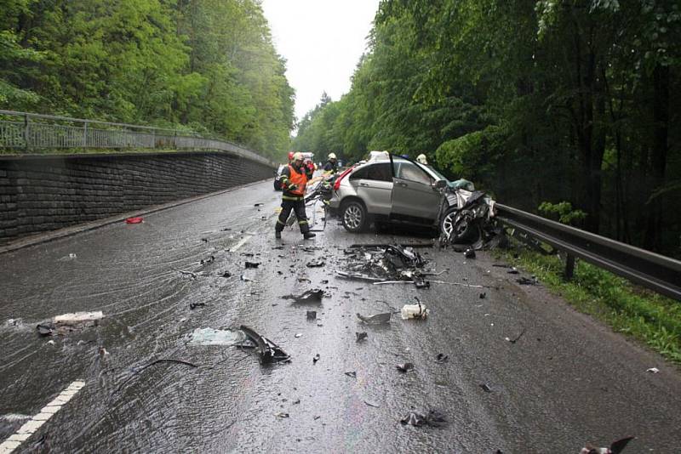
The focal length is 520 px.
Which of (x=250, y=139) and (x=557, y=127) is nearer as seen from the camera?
(x=557, y=127)

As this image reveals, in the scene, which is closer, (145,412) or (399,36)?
(145,412)

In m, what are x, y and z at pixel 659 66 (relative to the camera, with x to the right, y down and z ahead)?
(7.24, -3.65, 11.81)

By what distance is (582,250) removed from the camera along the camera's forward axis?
7.11 m

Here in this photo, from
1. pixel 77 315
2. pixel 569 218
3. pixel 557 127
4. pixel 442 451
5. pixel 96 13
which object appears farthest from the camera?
pixel 96 13

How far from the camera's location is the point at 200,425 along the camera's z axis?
3350 millimetres

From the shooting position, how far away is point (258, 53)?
5344cm

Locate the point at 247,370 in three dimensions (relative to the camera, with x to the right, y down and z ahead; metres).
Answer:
(-0.77, 1.18, 4.29)

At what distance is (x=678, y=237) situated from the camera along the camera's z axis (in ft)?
54.8

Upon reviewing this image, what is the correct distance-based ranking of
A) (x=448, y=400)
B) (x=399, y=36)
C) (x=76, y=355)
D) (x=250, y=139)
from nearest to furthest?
1. (x=448, y=400)
2. (x=76, y=355)
3. (x=399, y=36)
4. (x=250, y=139)

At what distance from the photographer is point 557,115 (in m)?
15.3

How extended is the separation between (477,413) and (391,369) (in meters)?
0.93

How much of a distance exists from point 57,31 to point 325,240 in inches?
656

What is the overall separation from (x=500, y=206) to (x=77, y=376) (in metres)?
8.79

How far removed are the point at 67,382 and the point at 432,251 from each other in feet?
25.4

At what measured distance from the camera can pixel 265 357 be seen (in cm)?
446

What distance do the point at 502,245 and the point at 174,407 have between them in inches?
345

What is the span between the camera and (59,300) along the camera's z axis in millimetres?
6414

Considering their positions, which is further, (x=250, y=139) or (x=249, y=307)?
(x=250, y=139)

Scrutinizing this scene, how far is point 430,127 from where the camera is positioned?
22.6 m

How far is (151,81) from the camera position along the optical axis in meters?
29.4

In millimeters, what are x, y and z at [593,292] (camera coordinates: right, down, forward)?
(3490, 897, 7164)

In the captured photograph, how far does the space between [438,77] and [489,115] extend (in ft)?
20.9
